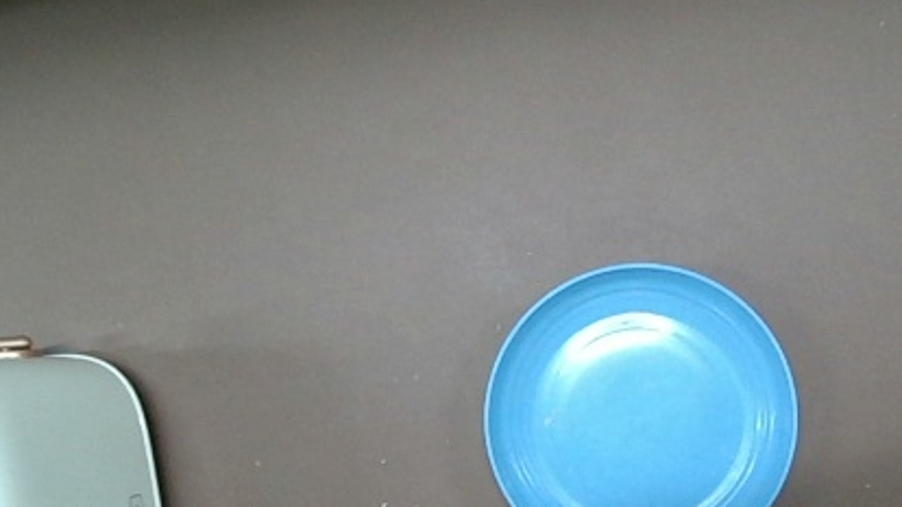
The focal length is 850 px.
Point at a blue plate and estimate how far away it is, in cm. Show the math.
Position in the image: (643, 390)
Opposite edges: (484, 418), (796, 418)
Size in the image = 796 - 484 = 312 px
Actual size ≈ 19.9 cm
Distance = focal length · actual size / size in the image = 850 · 19.9 / 312 = 54.2 cm
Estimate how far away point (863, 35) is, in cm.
55.2
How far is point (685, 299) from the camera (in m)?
0.544
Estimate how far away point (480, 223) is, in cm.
56.4
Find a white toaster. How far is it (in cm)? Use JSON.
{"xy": [1, 466], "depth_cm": 42.2}
